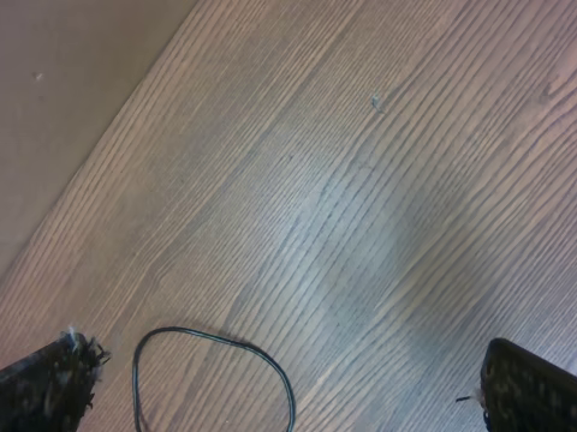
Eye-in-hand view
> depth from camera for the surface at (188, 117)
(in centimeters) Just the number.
45
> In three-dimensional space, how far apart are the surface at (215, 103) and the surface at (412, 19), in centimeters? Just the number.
23
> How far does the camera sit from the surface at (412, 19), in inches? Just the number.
16
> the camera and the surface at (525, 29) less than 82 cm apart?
Yes
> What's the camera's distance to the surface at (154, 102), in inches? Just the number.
18
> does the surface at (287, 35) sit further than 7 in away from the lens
Yes
